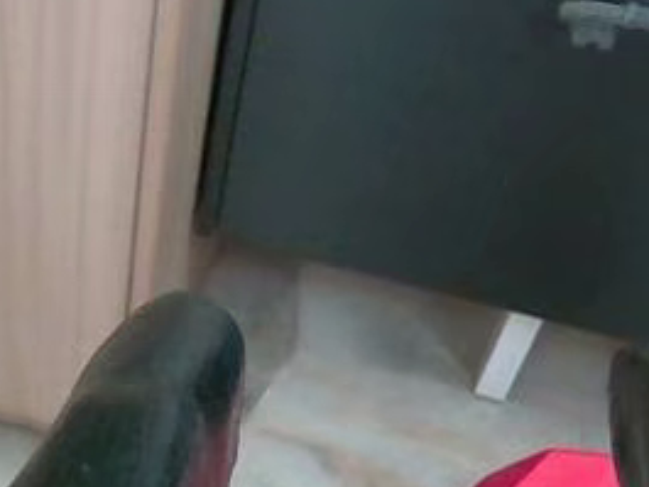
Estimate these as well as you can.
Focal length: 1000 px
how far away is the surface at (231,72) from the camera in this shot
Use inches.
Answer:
32.9 inches.
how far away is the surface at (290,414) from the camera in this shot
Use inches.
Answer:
42.6 inches.
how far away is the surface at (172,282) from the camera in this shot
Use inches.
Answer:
35.0 inches.
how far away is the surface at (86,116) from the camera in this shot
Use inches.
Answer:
26.9 inches.
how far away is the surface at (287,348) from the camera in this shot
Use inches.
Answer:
45.6 inches.
